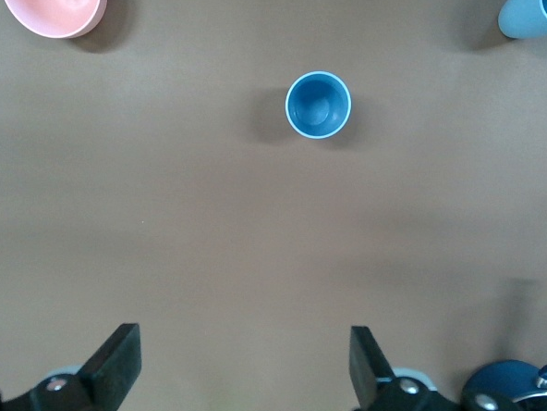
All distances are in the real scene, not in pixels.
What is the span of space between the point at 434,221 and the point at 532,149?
175mm

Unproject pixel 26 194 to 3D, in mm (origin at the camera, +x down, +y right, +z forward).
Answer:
(-18, -408, 584)

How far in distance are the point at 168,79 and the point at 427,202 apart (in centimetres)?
43.8

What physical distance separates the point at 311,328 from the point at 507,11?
1.799 feet

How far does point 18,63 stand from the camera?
0.535 meters

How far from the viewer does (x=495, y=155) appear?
535 millimetres

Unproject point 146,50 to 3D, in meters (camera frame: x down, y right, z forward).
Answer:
(-0.229, -0.187, 0.523)

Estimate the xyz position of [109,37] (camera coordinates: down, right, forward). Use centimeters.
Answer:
(-24.7, -24.2, 52.1)

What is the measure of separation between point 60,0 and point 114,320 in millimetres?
513

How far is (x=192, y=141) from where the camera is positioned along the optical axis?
0.551m

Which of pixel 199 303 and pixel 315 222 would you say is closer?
pixel 315 222

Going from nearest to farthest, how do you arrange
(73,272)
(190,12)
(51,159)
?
(190,12) → (51,159) → (73,272)

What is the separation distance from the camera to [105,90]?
1.768ft

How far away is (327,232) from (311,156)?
0.124m

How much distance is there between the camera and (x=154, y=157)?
1.835 ft

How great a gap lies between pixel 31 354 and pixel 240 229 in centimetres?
46.8

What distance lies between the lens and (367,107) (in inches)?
20.79

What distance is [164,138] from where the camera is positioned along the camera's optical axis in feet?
1.810

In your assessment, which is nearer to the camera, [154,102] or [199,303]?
[154,102]

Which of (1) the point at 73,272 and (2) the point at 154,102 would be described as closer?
(2) the point at 154,102

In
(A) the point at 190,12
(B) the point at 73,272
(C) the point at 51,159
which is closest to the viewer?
(A) the point at 190,12

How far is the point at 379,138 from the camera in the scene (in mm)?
537

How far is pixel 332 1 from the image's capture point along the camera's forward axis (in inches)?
19.56
